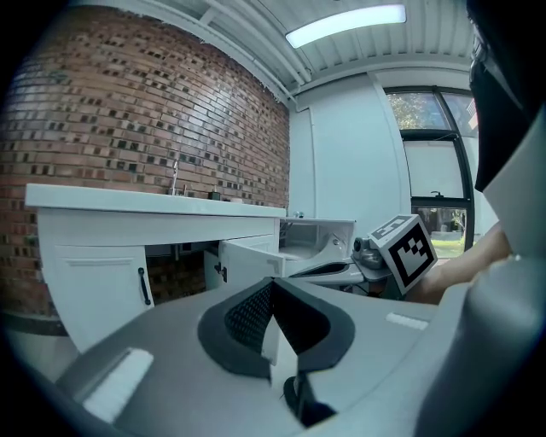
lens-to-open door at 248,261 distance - 0.384 m.
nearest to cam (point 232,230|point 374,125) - Point 232,230.
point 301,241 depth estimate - 1.557 m.
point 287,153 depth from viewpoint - 1.760 m.
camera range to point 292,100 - 1.748 m.
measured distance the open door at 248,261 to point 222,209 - 0.199 m.
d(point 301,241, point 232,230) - 1.202 m.
